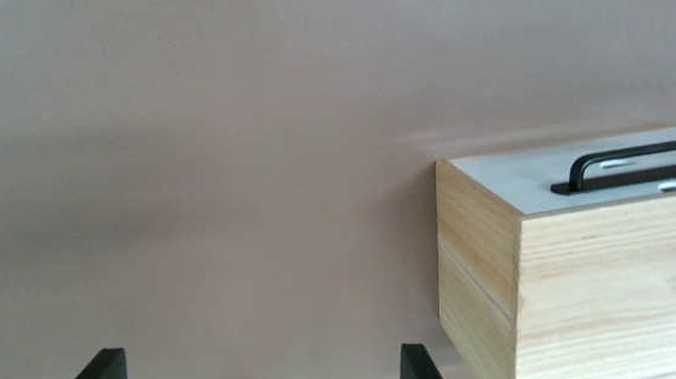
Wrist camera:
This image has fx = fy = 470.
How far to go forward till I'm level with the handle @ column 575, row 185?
298 mm
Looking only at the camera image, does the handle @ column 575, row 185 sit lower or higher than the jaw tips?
higher
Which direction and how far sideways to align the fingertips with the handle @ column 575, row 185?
287 mm to the right
